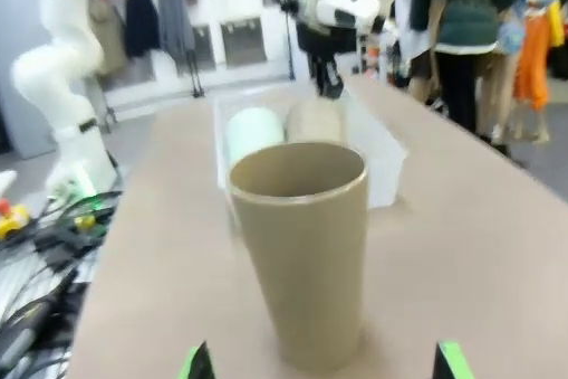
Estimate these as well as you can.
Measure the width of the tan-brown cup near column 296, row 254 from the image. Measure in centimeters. 7.0 centimeters
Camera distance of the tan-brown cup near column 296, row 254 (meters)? 0.228 meters
